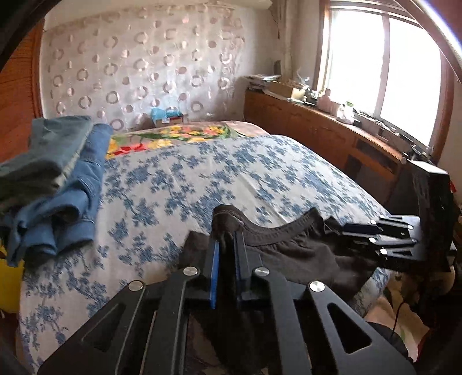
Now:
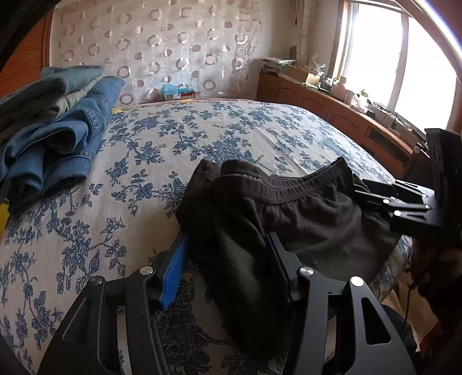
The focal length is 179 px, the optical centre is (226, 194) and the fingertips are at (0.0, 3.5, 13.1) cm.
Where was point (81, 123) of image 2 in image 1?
[81, 193]
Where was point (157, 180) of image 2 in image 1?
[155, 243]
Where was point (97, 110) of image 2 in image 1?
[92, 175]
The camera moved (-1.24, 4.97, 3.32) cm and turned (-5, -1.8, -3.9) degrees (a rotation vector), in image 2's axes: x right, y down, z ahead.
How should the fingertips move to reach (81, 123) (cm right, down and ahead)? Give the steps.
Match in image 1: (81, 193)
Lens distortion: too large to triangulate
Depth by eye ≈ 13.2 cm
Right of the camera ≈ -15.5 cm
Down from the camera ≈ -7.7 cm
Offset = (right, down, depth) - fingertips = (-15.5, -7.7, 13.2) - (0.0, 3.5, 13.1) = (-15.5, -11.2, 0.1) cm
If I closed now, would that point be between the fingertips? no
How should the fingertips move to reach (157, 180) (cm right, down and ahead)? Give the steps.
Match in image 1: (155, 243)
Lens distortion: too large to triangulate
Depth by eye ≈ 17.0 cm
Right of the camera ≈ -6.9 cm
Down from the camera ≈ -1.4 cm
Offset = (right, down, depth) - fingertips = (-6.9, -1.4, 17.0) - (0.0, 3.5, 13.1) = (-6.9, -4.9, 3.9) cm
If I closed now, would that point be between the fingertips? no
